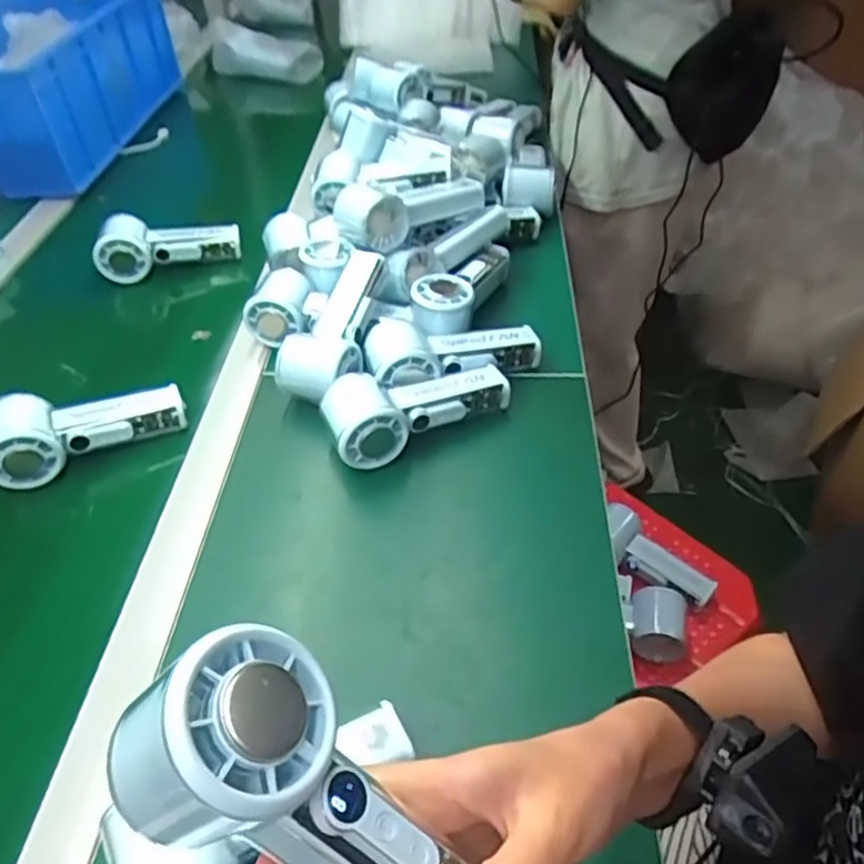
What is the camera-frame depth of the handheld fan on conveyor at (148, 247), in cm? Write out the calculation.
Edges: (94, 243), (239, 259)
Physical size across the view ≈ 16.3 cm
Size in the image = √((239 - 94)² + (259 - 243)²) = 146 px
Focal length ≈ 710 px
Distance from the camera = focal length · physical size / size in the image = 710 · 16.3 / 146 = 79.3 cm
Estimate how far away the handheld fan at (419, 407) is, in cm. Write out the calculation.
Edges: (334, 443), (497, 367)
Physical size across the view ≈ 14.5 cm
Size in the image = √((497 - 334)² + (443 - 367)²) = 180 px
Distance from the camera = focal length · physical size / size in the image = 710 · 14.5 / 180 = 57.2 cm
